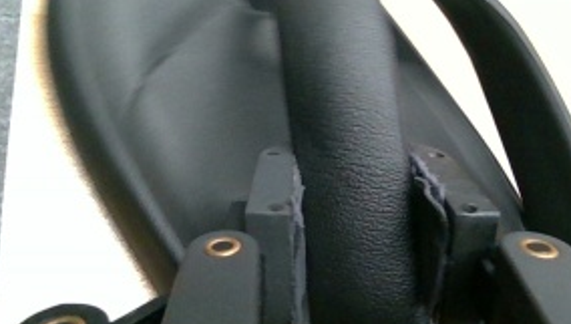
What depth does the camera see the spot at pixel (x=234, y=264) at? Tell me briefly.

The spot at pixel (x=234, y=264) sits about 6.7 cm away.

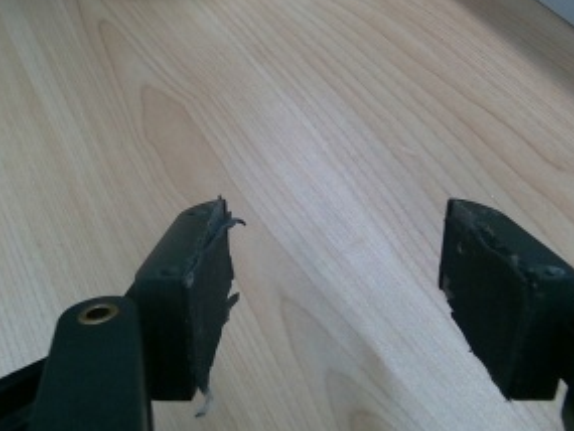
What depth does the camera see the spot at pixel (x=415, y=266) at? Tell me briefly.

The spot at pixel (x=415, y=266) sits about 16.7 cm away.

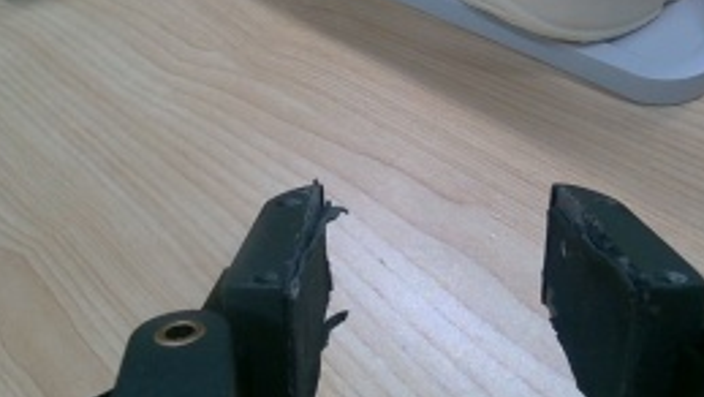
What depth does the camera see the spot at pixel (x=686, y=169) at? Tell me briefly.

The spot at pixel (x=686, y=169) sits about 18.8 cm away.

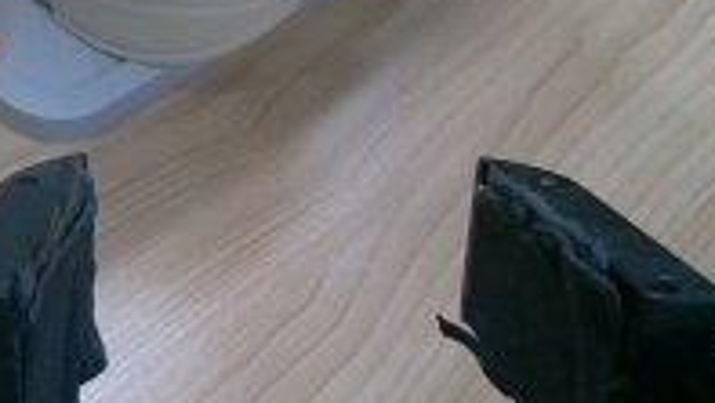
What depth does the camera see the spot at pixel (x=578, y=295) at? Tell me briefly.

The spot at pixel (x=578, y=295) sits about 8.5 cm away.

